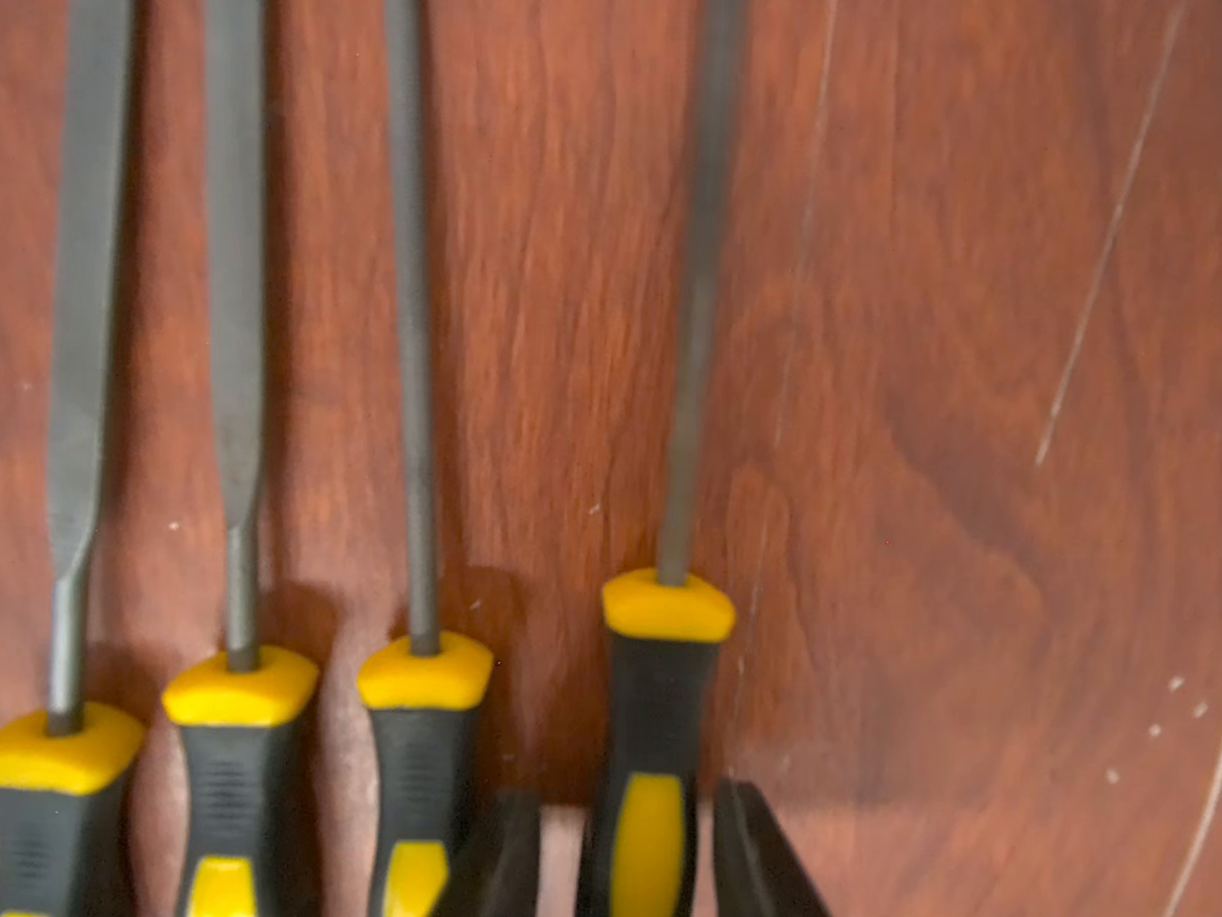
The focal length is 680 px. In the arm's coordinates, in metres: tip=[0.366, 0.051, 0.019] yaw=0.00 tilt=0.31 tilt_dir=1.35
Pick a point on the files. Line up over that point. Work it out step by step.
Files: at (240, 794)
Spot straight below the gripper: (646, 836)
Offset right in the picture ≈ -0.054 m
Offset up in the picture ≈ 0.009 m
Picture right, in the arm's axes = (cos(yaw), sin(yaw)) = (cos(0.00), sin(0.00)) = (1.000, 0.000)
Picture up, in the arm's axes = (-sin(yaw), cos(yaw)) = (0.000, 1.000)
Move = offset right · picture right + offset up · picture up = -0.054 · (1.000, 0.000) + 0.009 · (0.000, 1.000) = (-0.054, 0.009) m
New position = tip + move = (0.366, 0.051) + (-0.054, 0.009) = (0.312, 0.060) m
Length of the move = √((-0.054)² + 0.009²) = 0.055 m
Lined up before the move (within 0.02 m)? 0.055 ≥ 0.02, so no
